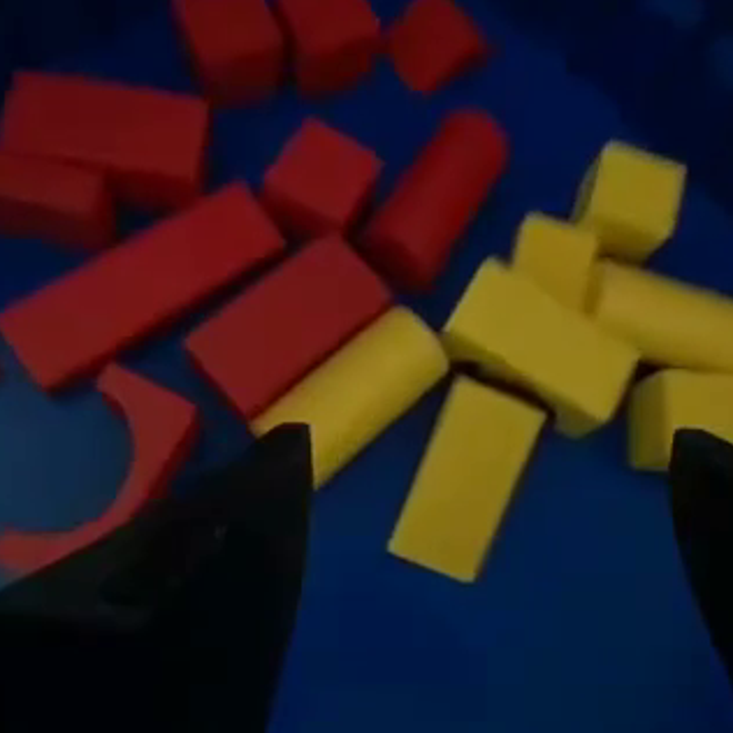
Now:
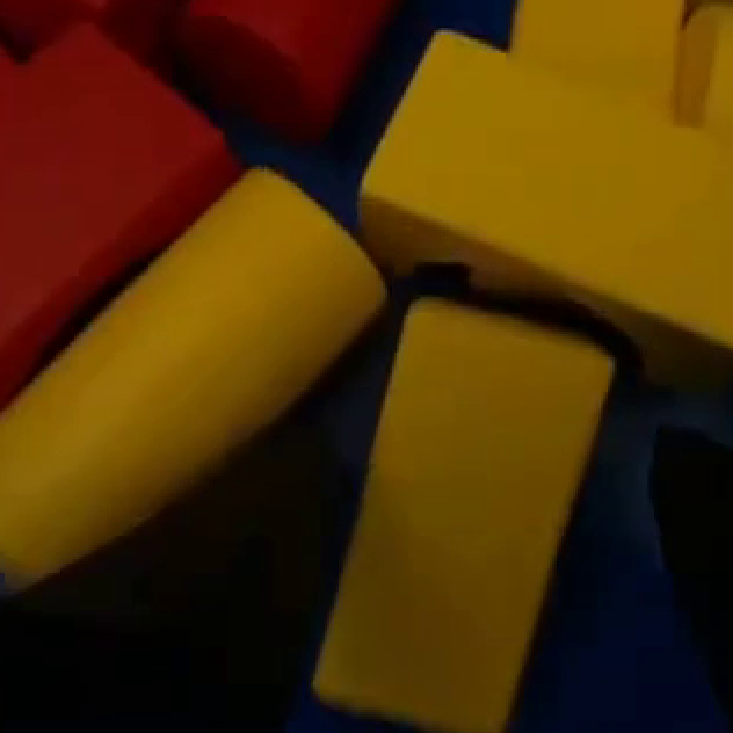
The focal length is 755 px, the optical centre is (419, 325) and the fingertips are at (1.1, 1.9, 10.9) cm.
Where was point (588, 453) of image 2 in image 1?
[528, 456]
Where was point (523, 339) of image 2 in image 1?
[503, 399]
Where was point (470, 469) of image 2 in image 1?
[476, 453]
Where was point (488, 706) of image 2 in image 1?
[470, 560]
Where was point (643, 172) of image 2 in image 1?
[565, 335]
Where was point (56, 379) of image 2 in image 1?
[313, 386]
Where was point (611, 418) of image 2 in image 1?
[541, 442]
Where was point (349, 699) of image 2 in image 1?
[408, 550]
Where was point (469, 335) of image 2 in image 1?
[481, 394]
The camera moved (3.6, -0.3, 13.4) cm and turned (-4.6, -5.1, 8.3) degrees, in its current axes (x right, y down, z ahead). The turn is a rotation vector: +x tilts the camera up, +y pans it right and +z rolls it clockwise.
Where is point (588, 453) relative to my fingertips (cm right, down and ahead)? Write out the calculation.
Match in image 1: (528, 456)
Lens distortion: small
Without the rotation = (528, 456) rotated by (4.6, 5.1, -8.3) degrees = (610, 374)
Shift in y = 374 - 453 = -79 px
Pixels from centre = 374 - 325 = 49 px
Depth = (focal length * move down - pixels from centre * move ahead) / shift = (755 * (-0.3) - 49 * 13.4) / (-79) = (-226.5 - 656.6) / (-79) = -883.1 / (-79) = 11.2 cm
Right of the camera = (x - centre x) * depth / focal length = (588 - 419) * 11.2 / 755 = 2.5 cm
Down from the camera = (y - centre y) * depth / focal length = (453 - 325) * 11.2 / 755 = 1.9 cm
From the fingertips = (right, down, depth) - fingertips = (2.5, 1.9, 11.2) - (1.1, 1.9, 10.9) = (1.4, 0.0, 0.3) cm
Between the fingers? yes
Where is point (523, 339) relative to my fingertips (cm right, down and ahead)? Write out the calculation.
Match in image 1: (503, 399)
Lens distortion: small
Without the rotation = (503, 399) rotated by (4.6, 5.1, -8.3) degrees = (577, 321)
Shift in x = 577 - 523 = 54 px
Pixels from centre = 577 - 419 = 158 px
Depth = (focal length * move right - pixels from centre * move ahead) / shift = (755 * 3.6 - 158 * 13.4) / 54 = (2718 - 2117.2) / 54 = 600.8 / 54 = 11.1 cm
Right of the camera = (x - centre x) * depth / focal length = (523 - 419) * 11.1 / 755 = 1.5 cm
Down from the camera = (y - centre y) * depth / focal length = (339 - 325) * 11.1 / 755 = 0.2 cm
From the fingertips = (right, down, depth) - fingertips = (1.5, 0.2, 11.1) - (1.1, 1.9, 10.9) = (0.4, -1.7, 0.2) cm
Between the fingers? maybe
